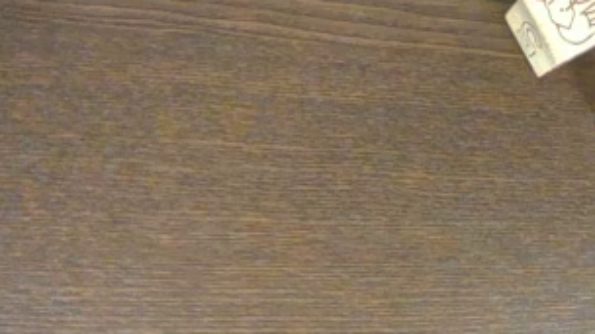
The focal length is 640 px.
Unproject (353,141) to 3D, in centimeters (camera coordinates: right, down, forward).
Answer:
(2.4, -1.0, 26.3)

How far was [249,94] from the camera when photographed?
0.268m

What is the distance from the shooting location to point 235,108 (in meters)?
0.268

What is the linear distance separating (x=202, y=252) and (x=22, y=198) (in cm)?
7.2

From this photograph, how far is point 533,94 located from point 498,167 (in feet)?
0.115

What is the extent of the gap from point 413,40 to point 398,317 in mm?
116

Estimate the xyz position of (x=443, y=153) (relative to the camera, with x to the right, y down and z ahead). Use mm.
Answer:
(61, -6, 260)

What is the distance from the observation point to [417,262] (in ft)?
0.845

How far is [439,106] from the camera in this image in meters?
0.262

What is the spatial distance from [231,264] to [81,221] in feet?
0.197

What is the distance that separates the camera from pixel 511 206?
0.841 ft

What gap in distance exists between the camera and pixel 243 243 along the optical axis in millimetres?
263

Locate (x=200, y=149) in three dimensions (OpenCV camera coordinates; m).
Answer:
(-0.037, -0.007, 0.268)

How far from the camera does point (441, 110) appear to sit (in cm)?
26.2

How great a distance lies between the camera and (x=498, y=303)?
25.4cm

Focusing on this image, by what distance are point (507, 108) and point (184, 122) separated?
0.133 meters

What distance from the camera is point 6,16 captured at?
0.277 metres

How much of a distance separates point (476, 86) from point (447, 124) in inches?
0.81
